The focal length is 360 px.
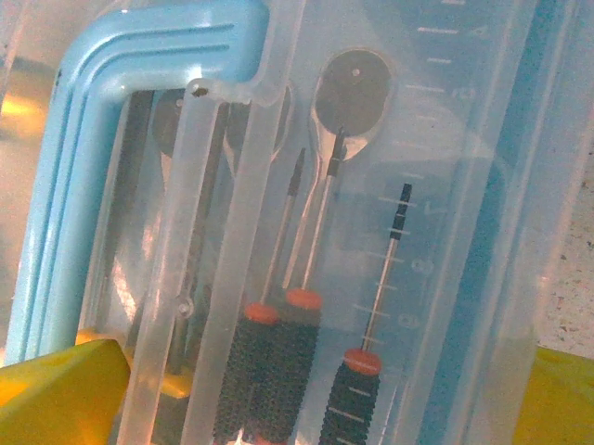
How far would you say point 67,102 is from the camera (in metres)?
0.105

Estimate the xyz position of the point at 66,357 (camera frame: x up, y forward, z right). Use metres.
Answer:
(-0.030, 0.081, -0.052)

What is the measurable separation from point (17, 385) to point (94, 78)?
82mm

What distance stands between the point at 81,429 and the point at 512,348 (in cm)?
9.6

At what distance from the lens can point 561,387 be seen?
6.7cm

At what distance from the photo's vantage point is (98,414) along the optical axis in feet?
0.272

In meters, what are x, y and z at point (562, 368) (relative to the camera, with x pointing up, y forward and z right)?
(-0.029, 0.073, 0.054)

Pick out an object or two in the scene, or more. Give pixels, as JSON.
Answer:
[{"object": "clear lid", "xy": [454, 184]}, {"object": "pale-blue handle", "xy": [102, 139]}]

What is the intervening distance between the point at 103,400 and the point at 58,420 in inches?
0.58

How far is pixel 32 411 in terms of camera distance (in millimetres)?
64

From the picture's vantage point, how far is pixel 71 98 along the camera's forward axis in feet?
0.346

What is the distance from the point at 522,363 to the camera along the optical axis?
0.078 meters

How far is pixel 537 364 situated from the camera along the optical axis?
7.5 cm

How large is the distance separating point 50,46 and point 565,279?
32.1 cm

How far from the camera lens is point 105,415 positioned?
0.280ft
